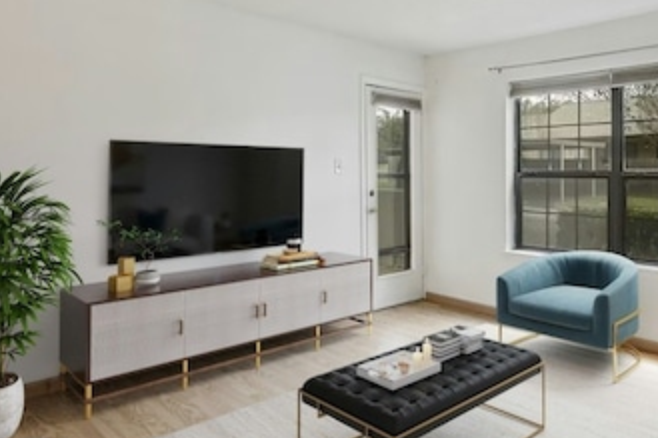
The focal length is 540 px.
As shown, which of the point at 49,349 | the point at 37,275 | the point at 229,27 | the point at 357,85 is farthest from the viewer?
the point at 357,85

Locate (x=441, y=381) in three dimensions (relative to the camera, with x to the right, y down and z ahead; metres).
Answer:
(0.54, 0.76, 2.56)

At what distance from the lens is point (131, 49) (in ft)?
12.6

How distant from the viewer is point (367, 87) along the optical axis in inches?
207

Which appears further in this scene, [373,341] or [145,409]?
[373,341]

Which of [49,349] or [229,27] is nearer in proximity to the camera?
[49,349]

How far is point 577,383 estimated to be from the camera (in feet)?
11.5

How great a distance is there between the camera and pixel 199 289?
365 cm

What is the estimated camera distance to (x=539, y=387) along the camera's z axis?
3455mm

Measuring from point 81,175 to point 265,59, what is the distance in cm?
173

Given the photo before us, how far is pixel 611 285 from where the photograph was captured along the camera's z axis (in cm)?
383

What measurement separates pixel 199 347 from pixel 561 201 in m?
3.35

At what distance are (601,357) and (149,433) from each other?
3176mm

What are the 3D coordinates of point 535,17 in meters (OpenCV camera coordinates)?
(1.69, -1.65, 4.17)

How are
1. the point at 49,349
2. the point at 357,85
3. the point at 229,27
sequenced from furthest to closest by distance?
the point at 357,85 → the point at 229,27 → the point at 49,349

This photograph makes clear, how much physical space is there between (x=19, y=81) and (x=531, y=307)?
369 centimetres

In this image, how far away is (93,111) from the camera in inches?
146

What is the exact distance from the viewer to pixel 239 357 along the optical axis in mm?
4105

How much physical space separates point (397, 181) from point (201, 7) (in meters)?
2.62

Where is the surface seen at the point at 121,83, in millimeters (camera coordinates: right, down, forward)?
(-1407, -946, 3809)

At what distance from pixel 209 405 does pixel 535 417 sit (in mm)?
1939

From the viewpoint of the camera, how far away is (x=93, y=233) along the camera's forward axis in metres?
3.77
